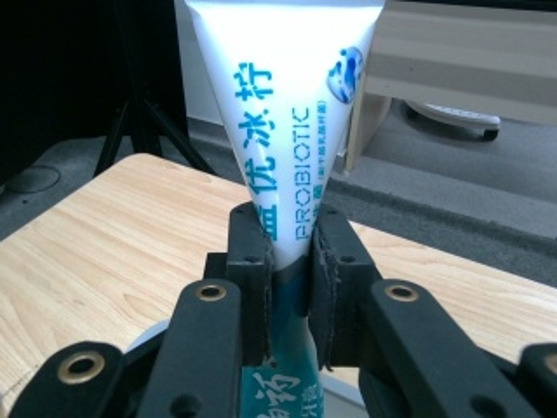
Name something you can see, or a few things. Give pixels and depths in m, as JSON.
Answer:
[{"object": "white tube", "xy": [291, 114], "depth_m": 0.076}]

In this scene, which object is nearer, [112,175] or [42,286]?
[42,286]

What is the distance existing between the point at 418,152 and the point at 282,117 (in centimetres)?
163.8

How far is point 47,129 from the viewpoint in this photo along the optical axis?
4.469ft

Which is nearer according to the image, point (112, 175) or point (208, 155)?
point (112, 175)

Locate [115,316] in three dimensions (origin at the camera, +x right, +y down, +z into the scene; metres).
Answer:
(-0.134, 0.088, 0.302)

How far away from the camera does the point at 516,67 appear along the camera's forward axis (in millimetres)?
1073

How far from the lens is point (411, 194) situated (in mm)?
1388

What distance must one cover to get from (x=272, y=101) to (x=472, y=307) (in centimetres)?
30.8

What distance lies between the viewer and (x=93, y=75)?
1432mm

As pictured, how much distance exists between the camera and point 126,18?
1127mm

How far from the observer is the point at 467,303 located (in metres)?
0.321

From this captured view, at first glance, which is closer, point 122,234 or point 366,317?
point 366,317

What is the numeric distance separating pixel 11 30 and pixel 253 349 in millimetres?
1447

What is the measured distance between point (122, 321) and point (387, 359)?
28.4 centimetres

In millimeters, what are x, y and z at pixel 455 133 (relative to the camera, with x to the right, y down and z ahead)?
(772, -332, 1718)

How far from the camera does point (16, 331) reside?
28.8 cm

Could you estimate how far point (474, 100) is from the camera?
1161 mm
